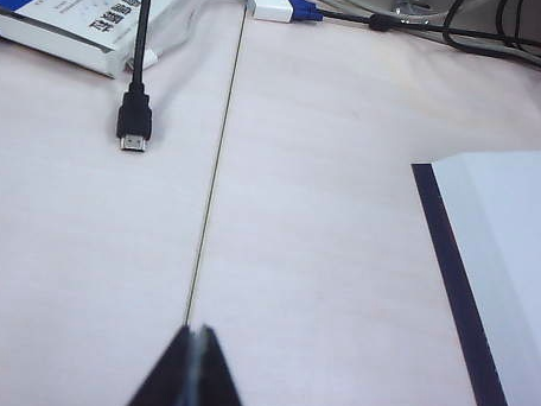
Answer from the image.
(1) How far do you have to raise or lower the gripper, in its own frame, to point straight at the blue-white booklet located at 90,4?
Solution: down 33 millimetres
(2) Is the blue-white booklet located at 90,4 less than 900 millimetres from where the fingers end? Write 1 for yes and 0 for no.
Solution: 1
